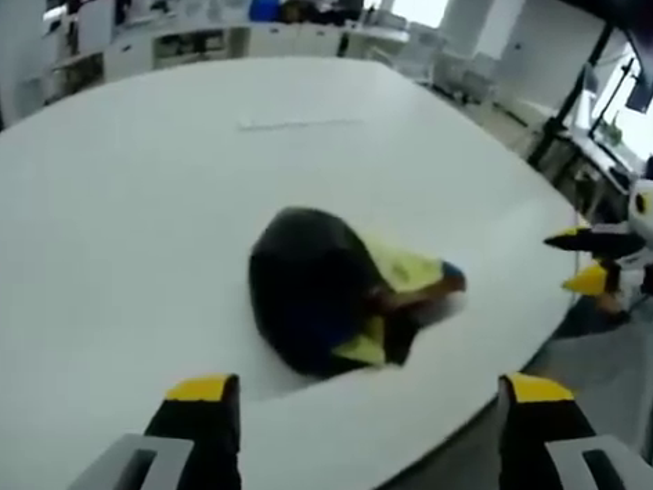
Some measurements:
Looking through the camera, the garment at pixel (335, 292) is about 22.5 cm away.
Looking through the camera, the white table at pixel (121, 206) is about 35.2 cm away.
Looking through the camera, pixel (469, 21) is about 286.9 cm away.
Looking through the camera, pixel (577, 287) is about 22.1 cm away.
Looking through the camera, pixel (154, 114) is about 54.7 cm away.
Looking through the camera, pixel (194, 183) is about 40.4 cm away.
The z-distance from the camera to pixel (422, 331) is 29.8 cm.
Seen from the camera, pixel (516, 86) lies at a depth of 361.5 cm.
